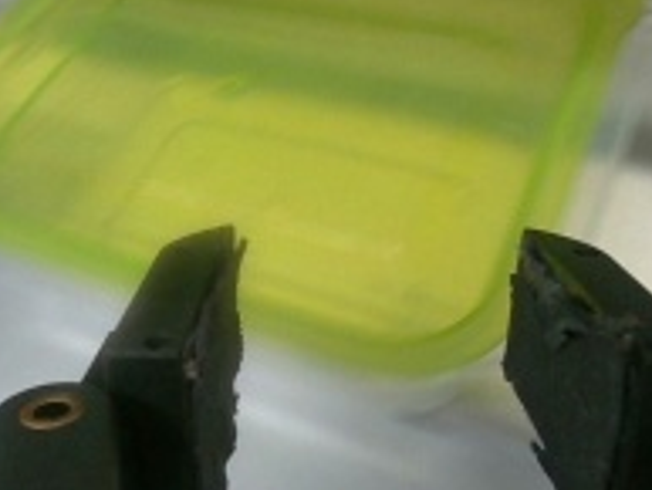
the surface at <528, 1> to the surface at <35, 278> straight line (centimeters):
16.7
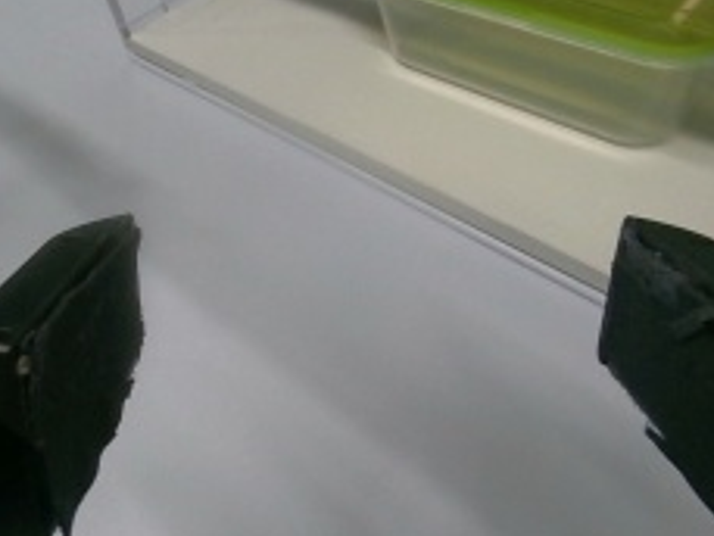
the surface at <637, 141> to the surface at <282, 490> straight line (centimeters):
17.7
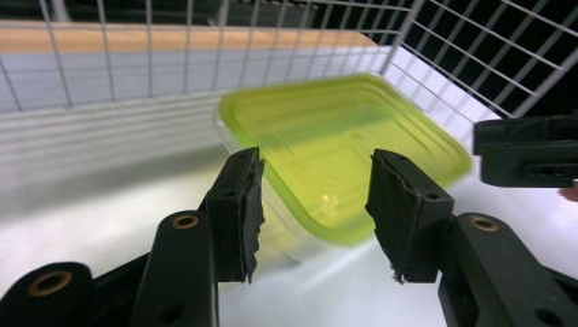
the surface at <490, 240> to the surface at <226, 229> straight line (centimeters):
5.9
